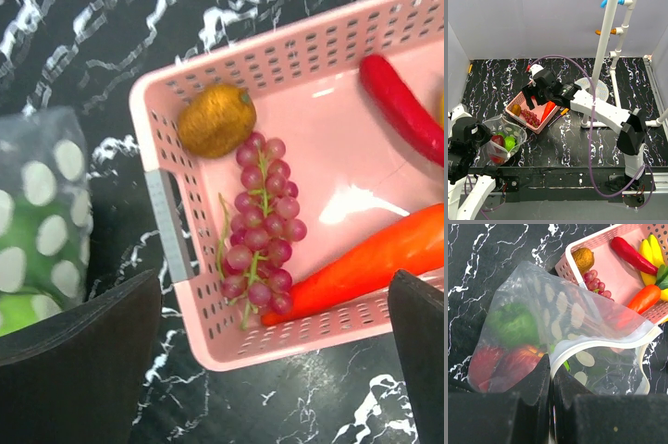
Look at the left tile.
Q: Estimate how far the pink basket at pixel 284,52 sits to the left or right of the gripper tips.
A: Roughly 0.3 in to the right for the pink basket at pixel 284,52.
Q: Give the distance from the end effector fingertips to the carrot at pixel 385,259.
A: Roughly 6.4 in.
Q: The brown-orange fruit at pixel 216,120 is on the left or the right of the end effector?
A: Left, I think.
Q: Say whether the arm needs to shift left or right to align with the red chili at pixel 409,112.
A: Should be right.
Q: How far is the brown-orange fruit at pixel 216,120 beyond where the jaws currently end, along the gripper axis?
A: About 6.5 in along the axis.
Q: What is the projected distance from the fingertips to the red chili at pixel 409,112 along the approach direction?
A: Approximately 6.6 in.
